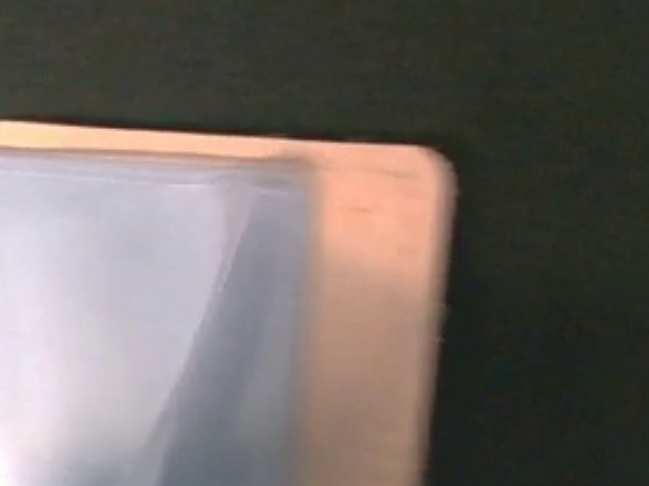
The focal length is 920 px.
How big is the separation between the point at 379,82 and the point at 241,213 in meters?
0.024

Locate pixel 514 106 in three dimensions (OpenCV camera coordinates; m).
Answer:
(0.023, -0.017, 0.117)

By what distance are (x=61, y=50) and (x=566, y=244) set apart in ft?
0.227

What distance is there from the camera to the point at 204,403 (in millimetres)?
112

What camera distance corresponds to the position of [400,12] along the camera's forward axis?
0.388ft

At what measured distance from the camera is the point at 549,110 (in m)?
0.117

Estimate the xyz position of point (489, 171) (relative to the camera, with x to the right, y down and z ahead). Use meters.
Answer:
(0.020, -0.009, 0.116)

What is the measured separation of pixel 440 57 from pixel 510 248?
0.025 metres

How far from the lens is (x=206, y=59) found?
119mm

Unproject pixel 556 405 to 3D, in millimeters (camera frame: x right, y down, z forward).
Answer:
(28, 20, 114)

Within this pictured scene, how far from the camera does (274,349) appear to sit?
0.367 ft

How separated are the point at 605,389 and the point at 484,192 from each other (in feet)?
0.091

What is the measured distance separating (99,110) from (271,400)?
0.044 m

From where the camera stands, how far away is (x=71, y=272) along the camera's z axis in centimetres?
11.5

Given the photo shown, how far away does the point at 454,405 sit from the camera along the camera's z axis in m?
0.115

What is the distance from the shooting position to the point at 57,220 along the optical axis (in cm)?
11.5

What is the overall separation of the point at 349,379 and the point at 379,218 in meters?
0.020

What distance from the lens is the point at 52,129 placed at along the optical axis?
0.386 ft
